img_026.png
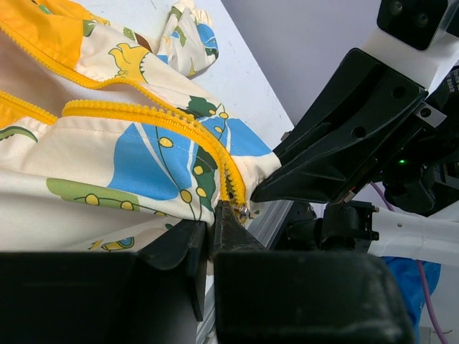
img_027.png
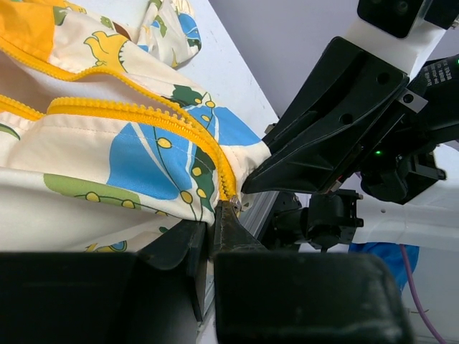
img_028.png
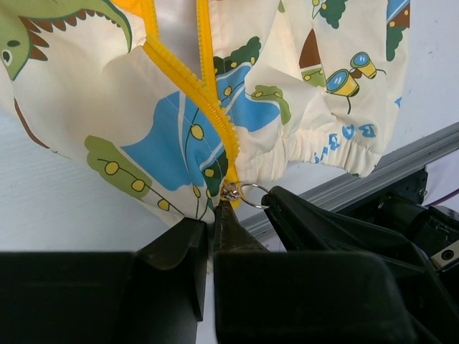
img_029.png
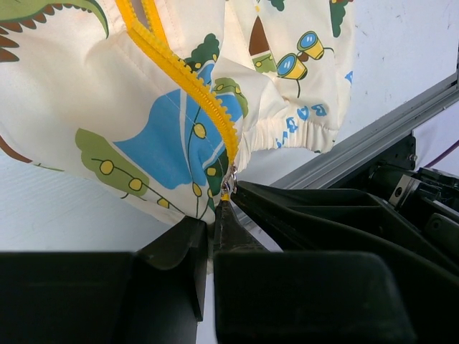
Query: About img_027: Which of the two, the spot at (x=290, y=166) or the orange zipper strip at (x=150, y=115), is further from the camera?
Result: spot at (x=290, y=166)
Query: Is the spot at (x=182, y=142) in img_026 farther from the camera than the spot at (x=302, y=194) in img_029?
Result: nope
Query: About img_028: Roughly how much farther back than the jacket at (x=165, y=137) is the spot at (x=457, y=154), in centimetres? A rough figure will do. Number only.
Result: 39
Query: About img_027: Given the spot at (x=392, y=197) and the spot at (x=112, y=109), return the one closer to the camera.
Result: spot at (x=112, y=109)
